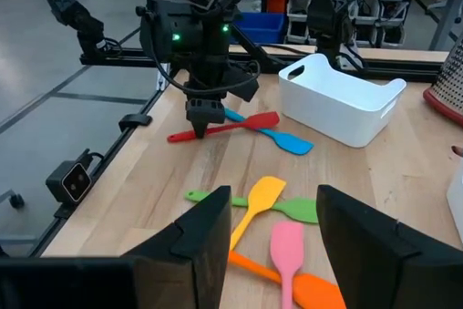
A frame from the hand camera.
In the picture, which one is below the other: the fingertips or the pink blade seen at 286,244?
The pink blade seen at 286,244
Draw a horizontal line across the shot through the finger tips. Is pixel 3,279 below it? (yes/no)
Yes
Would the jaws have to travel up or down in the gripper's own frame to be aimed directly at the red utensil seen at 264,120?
Down
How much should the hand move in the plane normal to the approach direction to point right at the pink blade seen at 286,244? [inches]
1.5 in to the right; 7.0 in down
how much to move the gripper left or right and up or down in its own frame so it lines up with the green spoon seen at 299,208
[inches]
2.5 in to the right; 6.6 in down
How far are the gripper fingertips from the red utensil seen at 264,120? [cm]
44.7 cm
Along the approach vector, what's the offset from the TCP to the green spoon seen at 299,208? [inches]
10.2 in
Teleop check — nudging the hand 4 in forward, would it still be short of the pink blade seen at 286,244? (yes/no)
Yes
